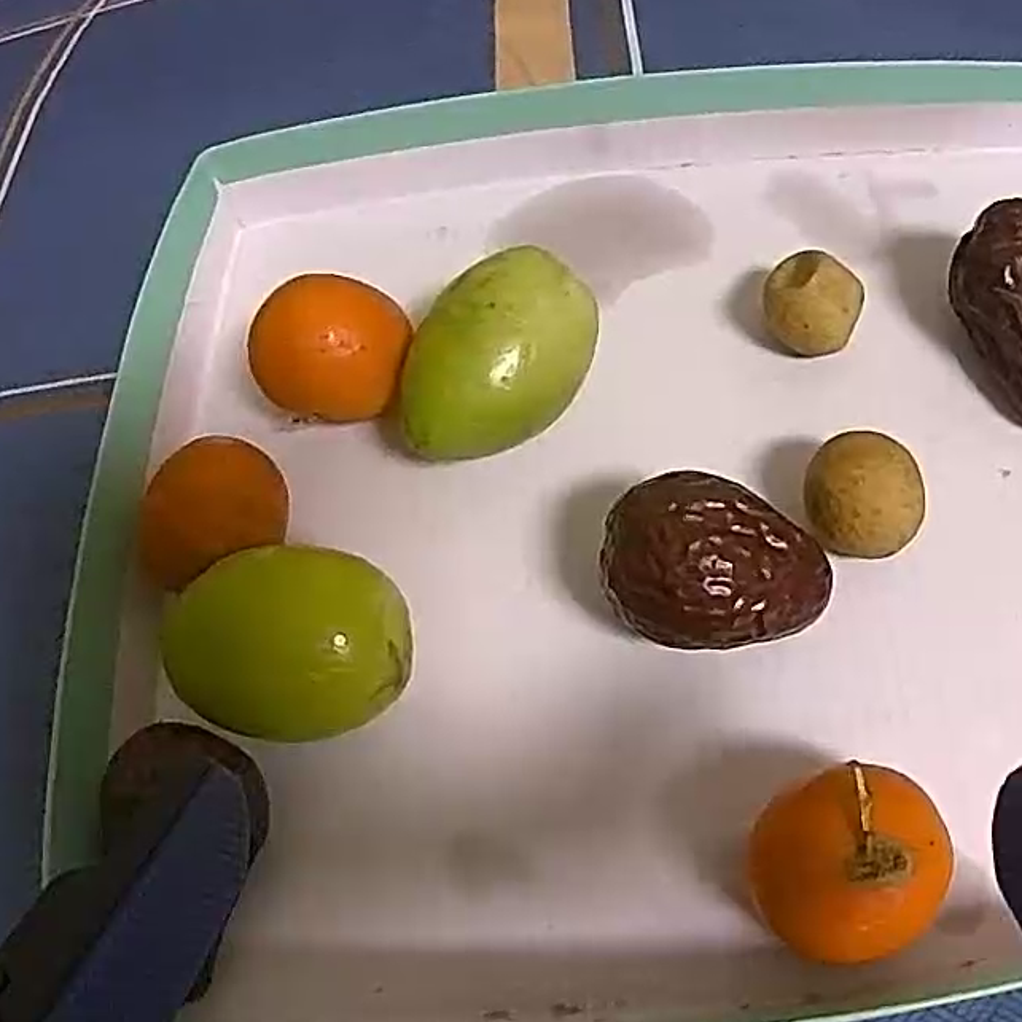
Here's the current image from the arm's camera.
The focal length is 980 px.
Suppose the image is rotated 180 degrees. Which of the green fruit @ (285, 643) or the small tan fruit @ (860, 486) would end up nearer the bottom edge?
the small tan fruit
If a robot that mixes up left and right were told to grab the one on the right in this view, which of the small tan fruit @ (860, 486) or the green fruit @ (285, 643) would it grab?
the green fruit
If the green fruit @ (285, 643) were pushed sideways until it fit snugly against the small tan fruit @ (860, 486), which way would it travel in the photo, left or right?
right
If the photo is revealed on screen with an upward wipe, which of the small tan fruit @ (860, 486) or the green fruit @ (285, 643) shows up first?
the green fruit
